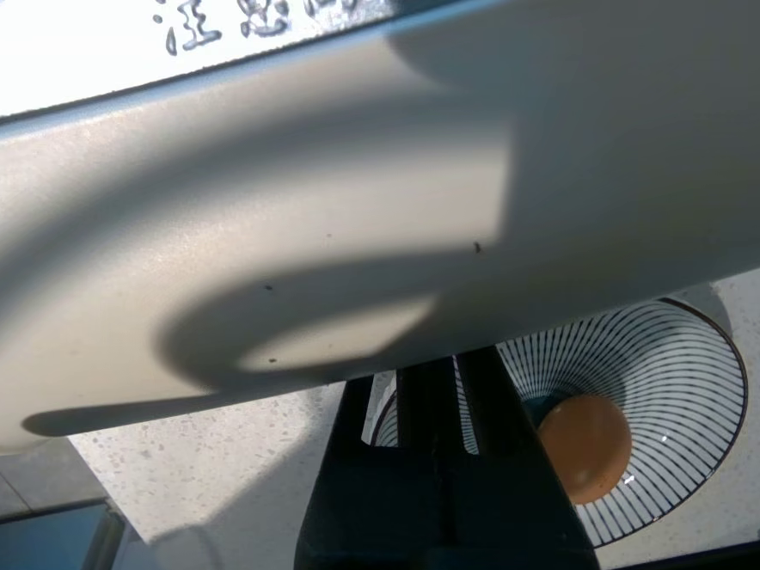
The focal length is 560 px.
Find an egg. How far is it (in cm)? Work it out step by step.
Position in the image: (582, 428)
Endpoints: (567, 399), (612, 488)
Apparent size = √((612 - 567)² + (488 - 399)²) = 100 px
Physical size ≈ 4.4 cm
Depth = focal length × physical size / apparent size = 560 × 4.4 / 100 = 24.6 cm
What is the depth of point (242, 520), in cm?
32.7
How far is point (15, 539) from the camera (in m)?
1.430
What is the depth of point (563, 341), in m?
0.253
